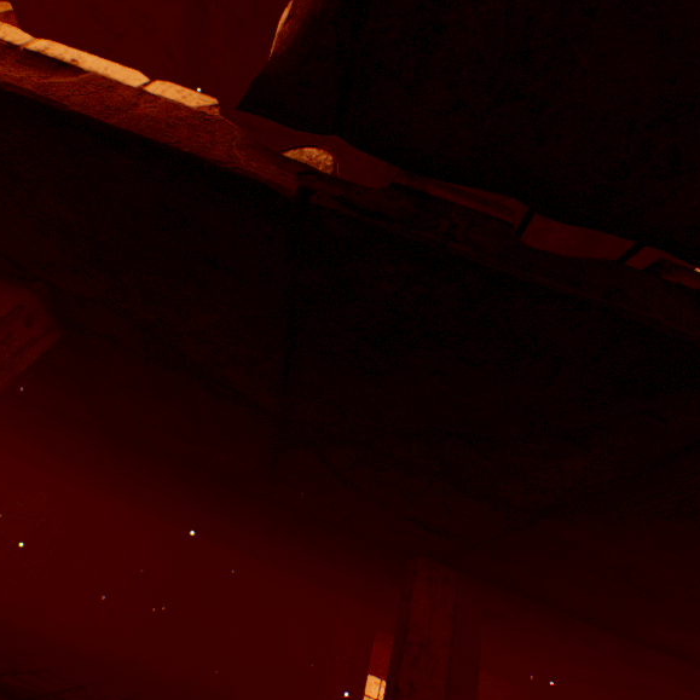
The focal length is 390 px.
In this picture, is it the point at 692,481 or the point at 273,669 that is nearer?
the point at 692,481

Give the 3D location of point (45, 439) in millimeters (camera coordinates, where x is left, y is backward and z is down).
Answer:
(5599, -6898, 1641)

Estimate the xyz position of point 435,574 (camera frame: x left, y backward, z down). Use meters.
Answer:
(-1.13, -5.23, 3.00)

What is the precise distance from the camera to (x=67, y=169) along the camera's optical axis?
173 cm

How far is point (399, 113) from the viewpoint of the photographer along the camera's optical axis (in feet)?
4.90

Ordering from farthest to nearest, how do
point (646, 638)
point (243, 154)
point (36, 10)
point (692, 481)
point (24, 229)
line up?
1. point (646, 638)
2. point (36, 10)
3. point (692, 481)
4. point (24, 229)
5. point (243, 154)

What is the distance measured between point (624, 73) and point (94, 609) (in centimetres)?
1111

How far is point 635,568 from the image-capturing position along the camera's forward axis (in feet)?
12.3

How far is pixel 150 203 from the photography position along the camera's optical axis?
175 centimetres

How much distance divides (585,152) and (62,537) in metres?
11.4

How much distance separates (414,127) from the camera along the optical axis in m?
1.52

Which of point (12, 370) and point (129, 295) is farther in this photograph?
point (12, 370)

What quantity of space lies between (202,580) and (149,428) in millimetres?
5600

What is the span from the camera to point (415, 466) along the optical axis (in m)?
3.55

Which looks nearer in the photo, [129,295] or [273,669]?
[129,295]

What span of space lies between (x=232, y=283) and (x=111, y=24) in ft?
15.2

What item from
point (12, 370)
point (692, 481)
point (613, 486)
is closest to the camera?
point (692, 481)

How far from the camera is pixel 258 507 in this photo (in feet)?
19.6

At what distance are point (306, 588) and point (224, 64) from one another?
1004cm

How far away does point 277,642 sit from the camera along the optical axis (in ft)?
27.4

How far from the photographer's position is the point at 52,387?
4.87 m

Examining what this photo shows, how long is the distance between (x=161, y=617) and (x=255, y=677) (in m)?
2.33

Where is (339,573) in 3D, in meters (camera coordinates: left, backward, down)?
(0.23, -7.69, 4.43)
